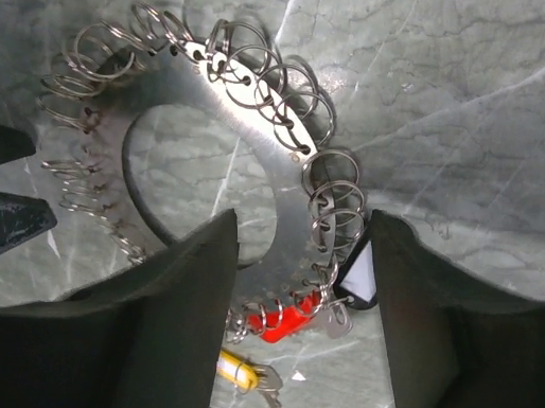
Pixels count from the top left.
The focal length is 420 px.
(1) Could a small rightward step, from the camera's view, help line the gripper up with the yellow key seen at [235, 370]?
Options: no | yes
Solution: no
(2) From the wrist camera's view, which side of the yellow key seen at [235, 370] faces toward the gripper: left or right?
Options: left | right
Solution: right
